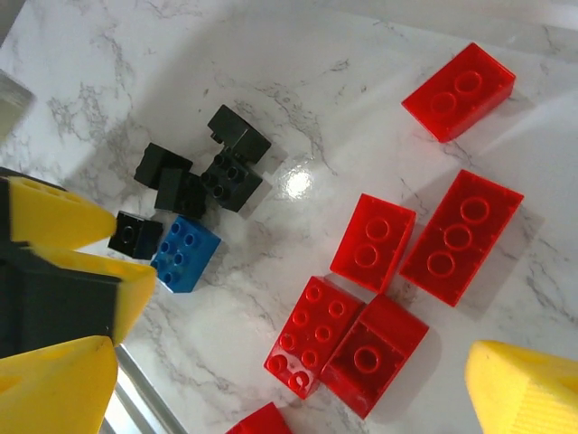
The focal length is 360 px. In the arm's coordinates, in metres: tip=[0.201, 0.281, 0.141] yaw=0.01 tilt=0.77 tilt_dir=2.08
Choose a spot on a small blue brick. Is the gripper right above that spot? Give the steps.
Small blue brick: pixel (185, 252)
Going straight down, the gripper lands at: (376, 330)
Offset right in the image: about -0.133 m
Offset up in the image: about 0.047 m
Image right, in the arm's axes = (cos(yaw), sin(yaw)) = (cos(0.01), sin(0.01)) = (1.000, 0.010)
Image up, in the arm's axes = (-sin(yaw), cos(yaw)) = (-0.010, 1.000)
Move = offset right * image right + offset up * image up = -0.133 * (1.000, 0.010) + 0.047 * (-0.010, 1.000) = (-0.133, 0.046) m
Target = tip + move = (0.201, 0.281) + (-0.133, 0.046) = (0.068, 0.327) m
Length of the move = sqrt((-0.133)^2 + 0.046^2) = 0.141 m
Lined up (within 0.02 m)? 0.141 >= 0.02, so no
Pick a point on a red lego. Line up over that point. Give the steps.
Red lego: pixel (470, 86)
Going straight down, the gripper lands at: (376, 330)
Offset right in the image: about 0.057 m
Offset up in the image: about 0.126 m
Image right, in the arm's axes = (cos(yaw), sin(yaw)) = (cos(0.01), sin(0.01)) = (1.000, 0.010)
Image up, in the arm's axes = (-sin(yaw), cos(yaw)) = (-0.010, 1.000)
Move = offset right * image right + offset up * image up = 0.057 * (1.000, 0.010) + 0.126 * (-0.010, 1.000) = (0.056, 0.127) m
Target = tip + move = (0.201, 0.281) + (0.056, 0.127) = (0.257, 0.408) m
Length of the move = sqrt(0.056^2 + 0.127^2) = 0.139 m
Lined up to begin with (within 0.02 m)? 0.139 >= 0.02, so no
